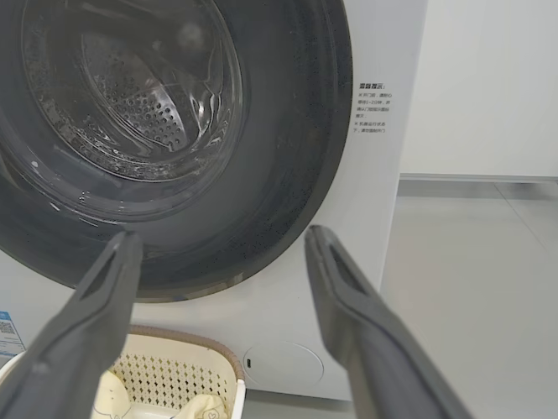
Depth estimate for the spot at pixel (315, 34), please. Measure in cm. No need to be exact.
About 32cm from the camera.

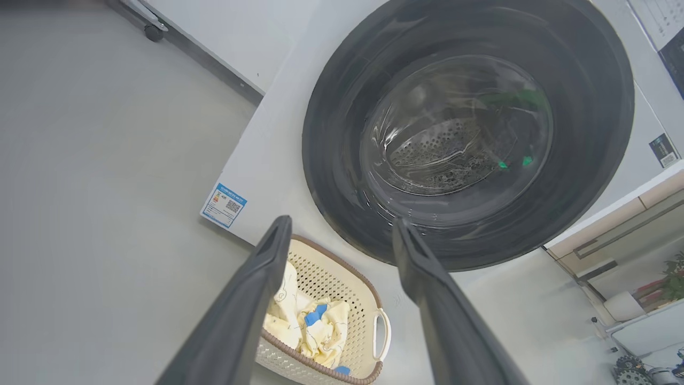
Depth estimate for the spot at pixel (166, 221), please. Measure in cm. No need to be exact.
About 54cm from the camera.

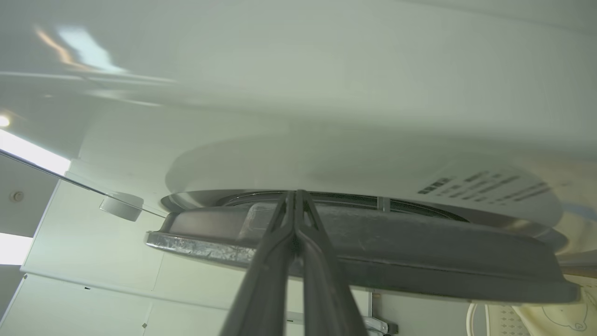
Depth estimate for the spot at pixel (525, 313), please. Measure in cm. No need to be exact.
About 37cm from the camera.

